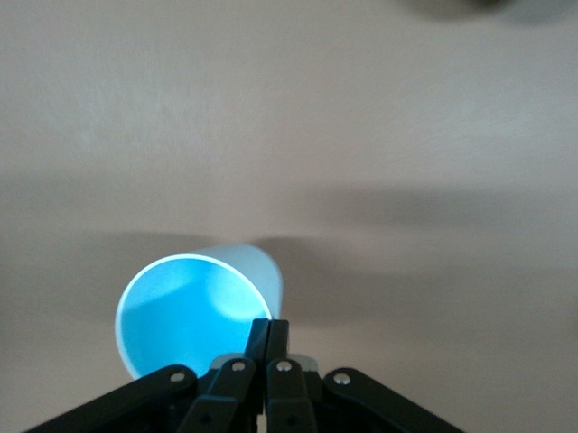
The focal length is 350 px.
Query: Find the distance between pixel column 562, row 72 and the camera.
1: 0.263 m
2: 0.425 m
Result: 1: 0.263 m
Query: What's the distance from my viewpoint to pixel column 154, row 268?
1: 0.303 m
2: 0.172 m
Result: 2: 0.172 m
Query: How far is pixel column 26, row 245 from where the picture was taken?
1: 0.970 m
2: 0.417 m
3: 0.274 m
4: 0.636 m
Result: 3: 0.274 m
Query: Is the distance from the camera to pixel column 508, row 46 smaller than the distance from the camera to pixel column 554, row 298?
1: Yes
2: No
Result: 1: Yes
Query: What's the distance to pixel column 369, row 124 from the camera position?
1: 1.069 m
2: 0.533 m
3: 0.265 m
4: 2.147 m
Result: 3: 0.265 m
Query: Let me know whether pixel column 467, row 229 is farther from the camera than 0.6 m.
1: No
2: Yes
Result: 1: No
